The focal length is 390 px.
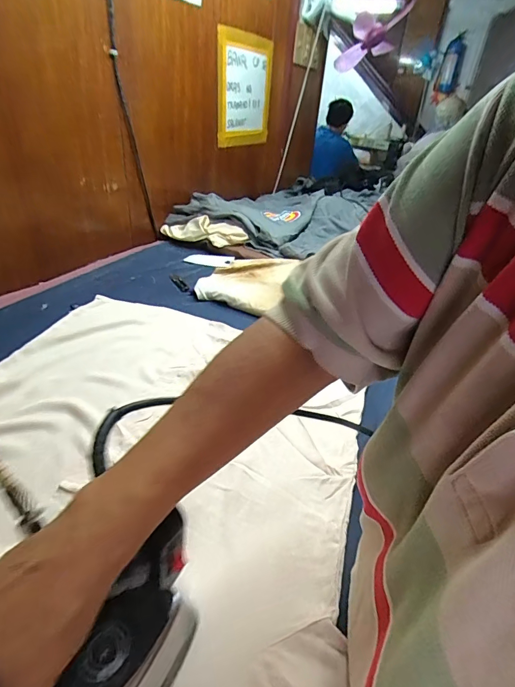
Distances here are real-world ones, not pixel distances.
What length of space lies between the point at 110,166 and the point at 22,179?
225mm

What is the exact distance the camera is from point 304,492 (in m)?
0.458

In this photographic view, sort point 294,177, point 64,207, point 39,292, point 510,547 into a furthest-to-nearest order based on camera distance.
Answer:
point 294,177 → point 64,207 → point 39,292 → point 510,547

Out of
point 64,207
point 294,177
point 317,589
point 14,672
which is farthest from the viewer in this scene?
point 294,177

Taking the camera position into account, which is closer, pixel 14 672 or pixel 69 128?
pixel 14 672

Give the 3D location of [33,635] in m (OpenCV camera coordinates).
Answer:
(-0.111, 0.144, 0.191)

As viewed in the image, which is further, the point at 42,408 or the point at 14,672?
the point at 42,408

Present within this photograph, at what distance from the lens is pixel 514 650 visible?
0.465 feet

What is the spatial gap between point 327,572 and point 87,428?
34.7 centimetres

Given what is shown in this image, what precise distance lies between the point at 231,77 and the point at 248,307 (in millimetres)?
867

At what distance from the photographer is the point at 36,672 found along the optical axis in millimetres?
189

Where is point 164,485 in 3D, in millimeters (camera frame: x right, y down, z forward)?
(-55, 85, 230)

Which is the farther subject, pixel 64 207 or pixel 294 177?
pixel 294 177

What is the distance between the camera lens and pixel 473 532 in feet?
0.573

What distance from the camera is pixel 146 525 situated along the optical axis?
0.734 ft

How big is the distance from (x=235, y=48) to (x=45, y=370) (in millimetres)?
1153

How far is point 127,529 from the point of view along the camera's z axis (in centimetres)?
21.7

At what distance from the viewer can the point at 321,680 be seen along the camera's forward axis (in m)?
0.304

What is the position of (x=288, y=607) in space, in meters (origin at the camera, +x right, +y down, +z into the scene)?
(0.029, 0.240, 0.350)

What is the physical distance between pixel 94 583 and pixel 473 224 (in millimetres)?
269

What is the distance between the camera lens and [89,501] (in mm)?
225

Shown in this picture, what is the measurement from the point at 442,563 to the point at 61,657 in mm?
196

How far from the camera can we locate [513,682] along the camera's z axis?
0.140 m
